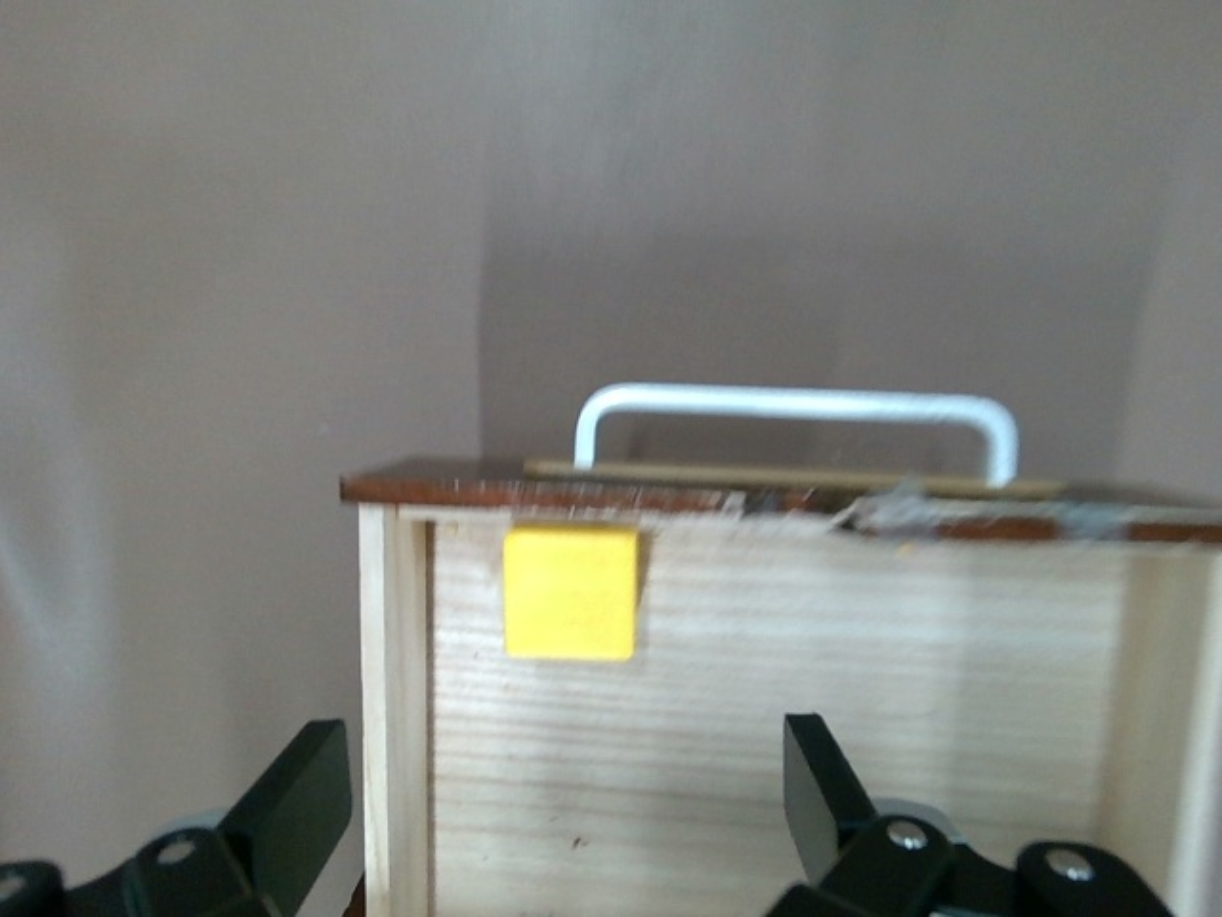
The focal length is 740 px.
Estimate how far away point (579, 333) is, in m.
0.40
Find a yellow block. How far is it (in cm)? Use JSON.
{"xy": [569, 574], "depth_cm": 27.7}
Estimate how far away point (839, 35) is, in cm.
35.6
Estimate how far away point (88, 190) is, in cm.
39.4
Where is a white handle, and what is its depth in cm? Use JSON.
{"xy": [986, 415], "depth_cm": 27.7}
